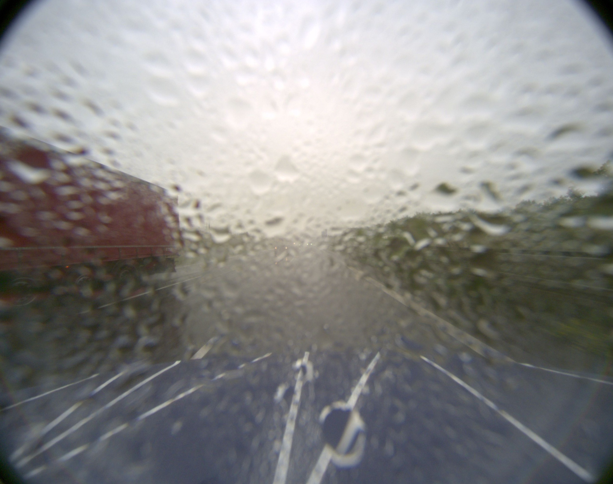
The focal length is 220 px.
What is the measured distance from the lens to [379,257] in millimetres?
12459

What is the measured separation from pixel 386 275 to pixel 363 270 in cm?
169

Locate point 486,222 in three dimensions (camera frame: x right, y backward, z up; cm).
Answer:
(4243, -5118, 511)

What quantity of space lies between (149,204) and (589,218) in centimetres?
5408

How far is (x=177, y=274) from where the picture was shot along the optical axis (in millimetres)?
10012

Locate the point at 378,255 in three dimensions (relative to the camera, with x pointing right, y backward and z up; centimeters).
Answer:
(456, -1386, -71)

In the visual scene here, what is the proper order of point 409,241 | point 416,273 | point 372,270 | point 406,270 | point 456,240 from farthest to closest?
point 456,240 > point 409,241 > point 372,270 > point 406,270 > point 416,273

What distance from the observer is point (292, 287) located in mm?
7575

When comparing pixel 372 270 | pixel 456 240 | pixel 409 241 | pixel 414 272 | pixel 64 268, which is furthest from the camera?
pixel 456 240

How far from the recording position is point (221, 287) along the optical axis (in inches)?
320

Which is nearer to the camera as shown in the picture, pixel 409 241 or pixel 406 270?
pixel 406 270

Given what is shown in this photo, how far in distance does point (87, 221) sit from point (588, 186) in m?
95.3

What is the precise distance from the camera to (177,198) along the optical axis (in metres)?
9.96

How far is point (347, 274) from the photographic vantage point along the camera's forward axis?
10.8 metres

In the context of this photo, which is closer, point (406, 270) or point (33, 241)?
point (33, 241)

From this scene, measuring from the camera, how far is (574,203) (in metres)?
38.2

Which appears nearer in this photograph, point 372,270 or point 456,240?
point 372,270

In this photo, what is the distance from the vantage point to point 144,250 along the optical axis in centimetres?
794

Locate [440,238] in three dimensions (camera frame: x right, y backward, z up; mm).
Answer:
(30762, -49815, 1479)

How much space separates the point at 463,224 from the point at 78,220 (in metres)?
67.2

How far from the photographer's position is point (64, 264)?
5335 millimetres

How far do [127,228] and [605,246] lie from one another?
36608 mm

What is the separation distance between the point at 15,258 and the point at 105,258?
78.4 inches
